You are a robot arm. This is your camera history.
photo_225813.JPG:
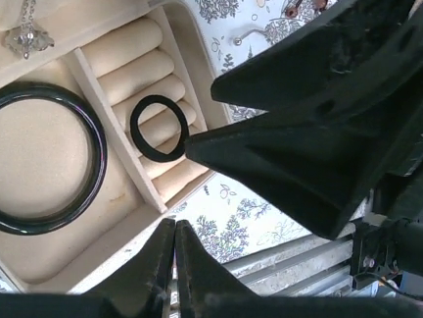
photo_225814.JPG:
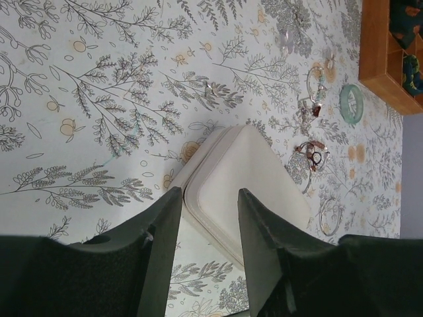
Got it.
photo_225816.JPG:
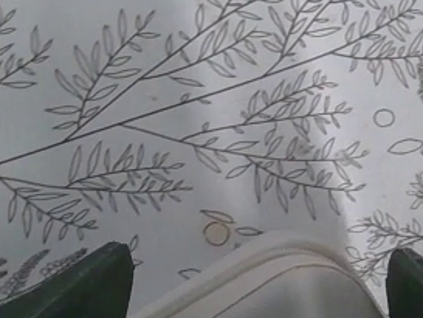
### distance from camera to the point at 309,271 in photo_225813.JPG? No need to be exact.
About 382 mm.

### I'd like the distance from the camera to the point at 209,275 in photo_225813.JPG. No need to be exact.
About 90 mm.

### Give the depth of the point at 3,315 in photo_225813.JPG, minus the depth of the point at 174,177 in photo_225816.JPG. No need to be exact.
-148 mm.

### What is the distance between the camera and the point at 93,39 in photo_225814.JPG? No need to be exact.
About 214 mm.

